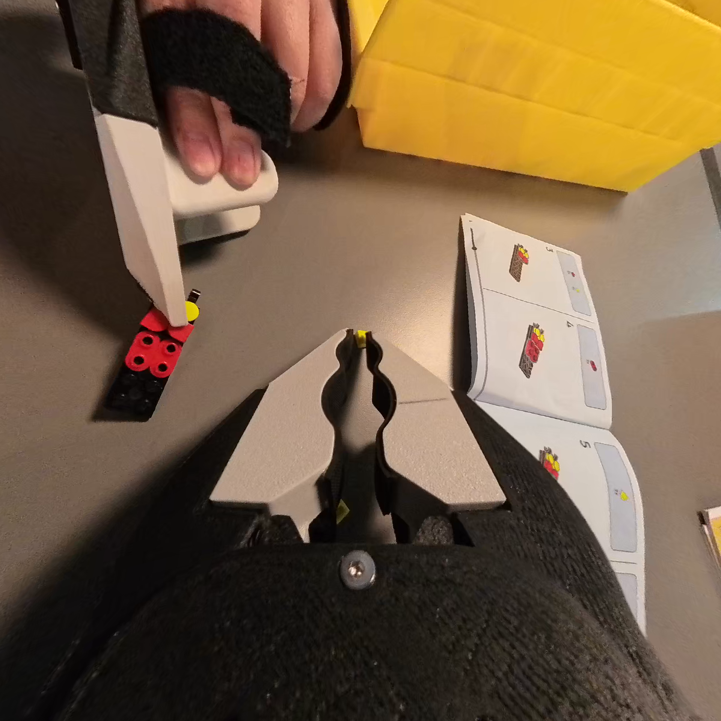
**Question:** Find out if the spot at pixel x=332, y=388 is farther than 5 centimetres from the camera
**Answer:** Yes.

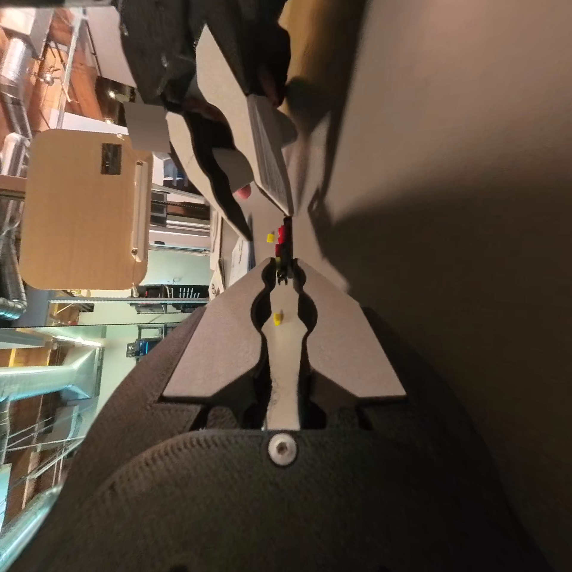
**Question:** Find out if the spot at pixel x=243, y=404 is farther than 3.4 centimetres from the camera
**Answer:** Yes.

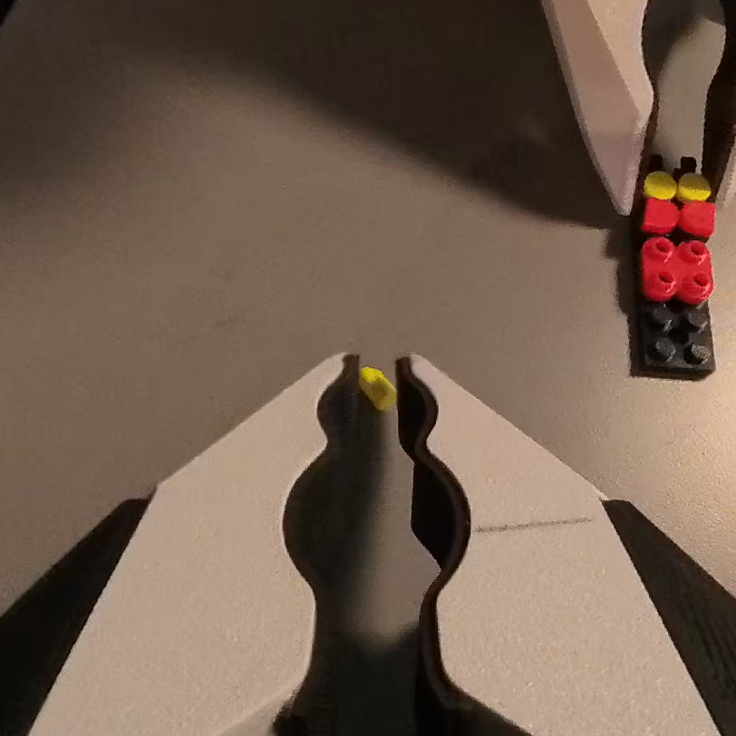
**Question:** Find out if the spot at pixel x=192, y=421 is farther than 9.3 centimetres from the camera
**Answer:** Yes.

